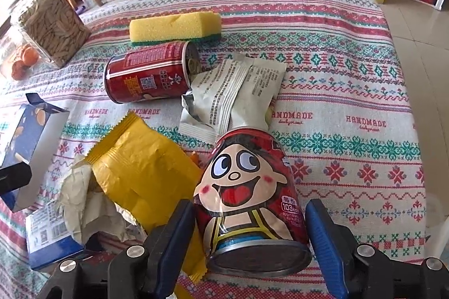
<question>What's the distance to the yellow sponge @ <195, 26> from the camera position in centimetres?</question>
<answer>The yellow sponge @ <195, 26> lies at roughly 20.3 cm from the camera.</answer>
<question>gripper aperture needed for the red cartoon-face can @ <250, 221> in centimetres?</question>
<answer>From the image, the width of the red cartoon-face can @ <250, 221> is estimated at 4.9 cm.</answer>
